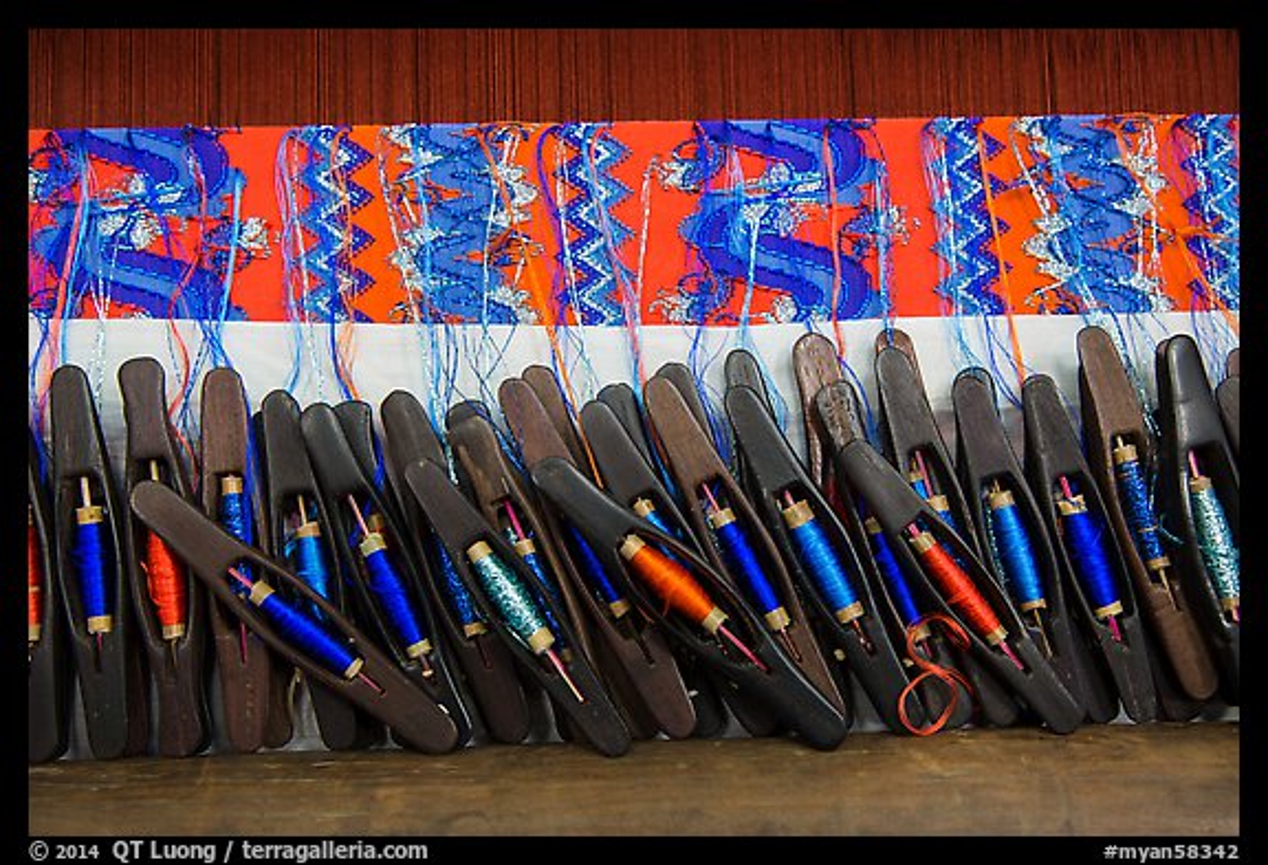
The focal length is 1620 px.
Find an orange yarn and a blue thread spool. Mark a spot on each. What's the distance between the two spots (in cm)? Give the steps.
Orange yarn: at (960, 590), depth ≈ 61.0 cm
Blue thread spool: at (1141, 511), depth ≈ 63.5 cm
Offset across the image ≈ 8.1 cm
Depth offset = 63.5 − 61.0 = 2.5 cm
Straight-line distance = √(offset across the image² + depth offset²) = √(8.1² + 2.5²) = 8.5 cm
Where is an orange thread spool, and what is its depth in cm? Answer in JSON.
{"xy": [34, 582], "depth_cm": 61.9}
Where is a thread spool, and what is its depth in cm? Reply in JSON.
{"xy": [91, 564], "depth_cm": 61.8}
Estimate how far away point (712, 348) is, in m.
0.686
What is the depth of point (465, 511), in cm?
60.7
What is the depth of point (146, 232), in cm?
69.4
